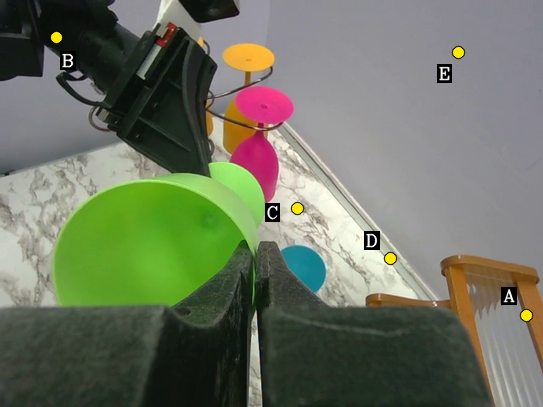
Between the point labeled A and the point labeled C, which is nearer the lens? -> The point labeled A.
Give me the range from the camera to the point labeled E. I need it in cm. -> ~48.7 centimetres.
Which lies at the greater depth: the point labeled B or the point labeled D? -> The point labeled D.
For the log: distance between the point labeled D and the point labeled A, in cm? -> ~36.5 centimetres.
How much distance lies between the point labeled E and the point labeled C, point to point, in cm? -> ~42.2 centimetres.
